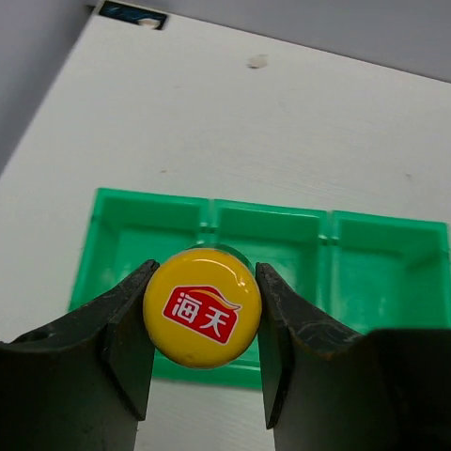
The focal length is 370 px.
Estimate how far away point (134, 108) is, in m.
0.51
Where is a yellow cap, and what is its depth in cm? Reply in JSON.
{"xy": [203, 296], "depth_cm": 9.9}
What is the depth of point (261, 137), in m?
0.49
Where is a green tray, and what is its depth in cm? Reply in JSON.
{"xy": [376, 272], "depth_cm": 43.3}
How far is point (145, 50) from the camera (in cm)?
54.5
